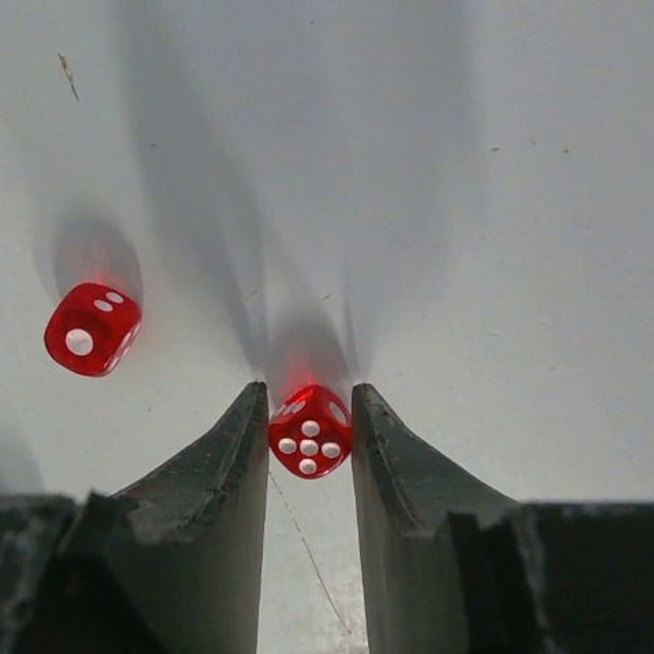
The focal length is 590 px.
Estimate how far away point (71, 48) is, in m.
0.135
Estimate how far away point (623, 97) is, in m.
0.131
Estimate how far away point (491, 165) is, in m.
0.137
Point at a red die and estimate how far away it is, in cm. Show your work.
Location: (93, 326)
Edges: (67, 369), (114, 290)
Span in the image = √((114 - 67)² + (369 - 290)²) = 92 px
Real span ≈ 2.2 cm
Distance = focal length · real span / span in the image = 590 · 2.2 / 92 = 14.1 cm
